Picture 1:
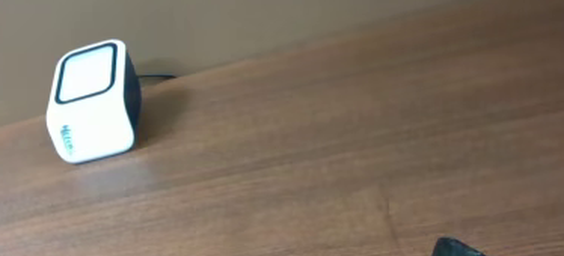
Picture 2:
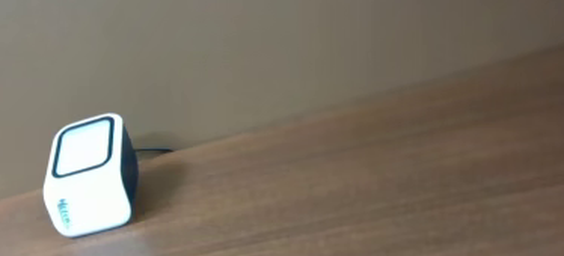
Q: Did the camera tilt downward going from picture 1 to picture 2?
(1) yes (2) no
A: (2)
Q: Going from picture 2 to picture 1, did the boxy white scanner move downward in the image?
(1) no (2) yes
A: (1)
